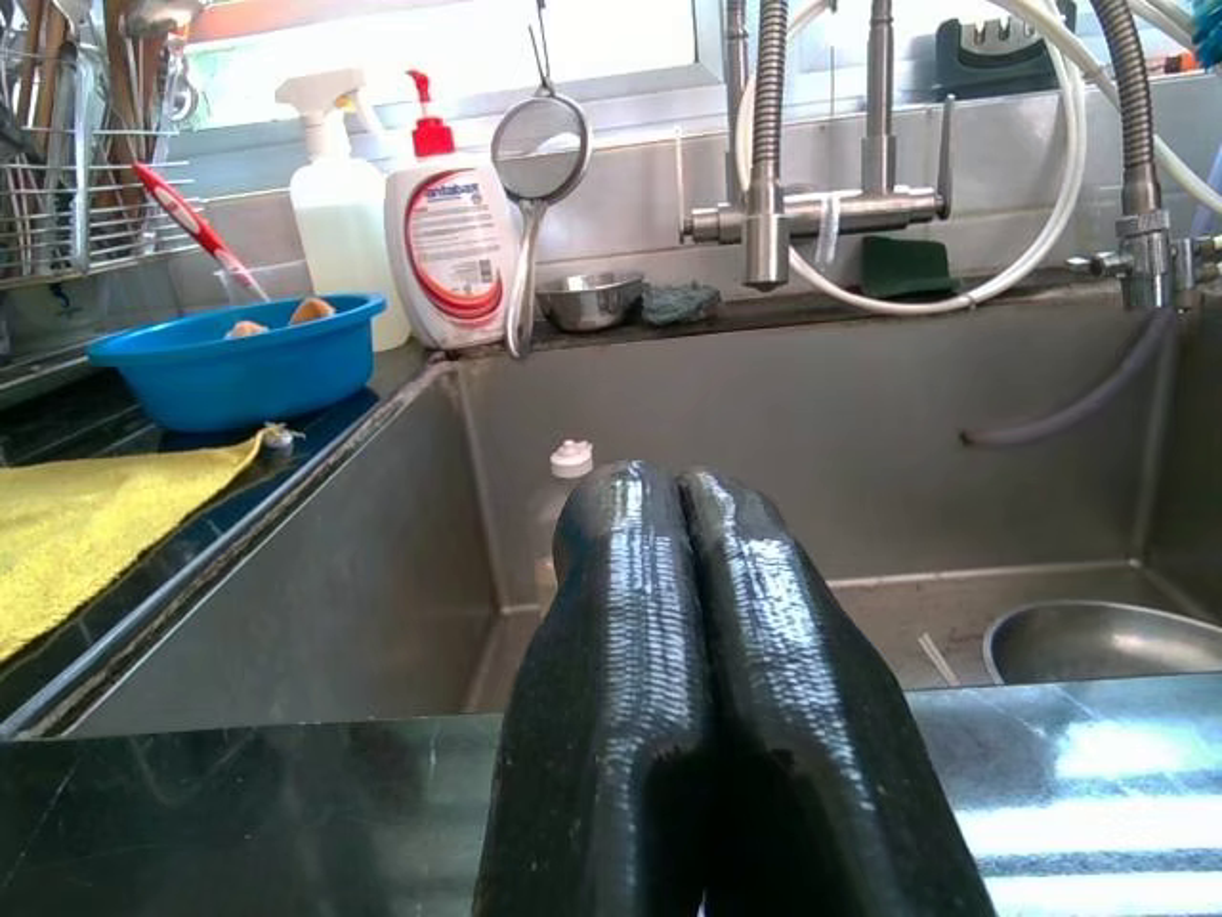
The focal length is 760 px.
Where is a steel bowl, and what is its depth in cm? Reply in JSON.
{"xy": [592, 300], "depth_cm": 56.1}
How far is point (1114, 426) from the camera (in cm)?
56.3
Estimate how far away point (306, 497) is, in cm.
34.6
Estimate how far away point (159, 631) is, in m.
0.242
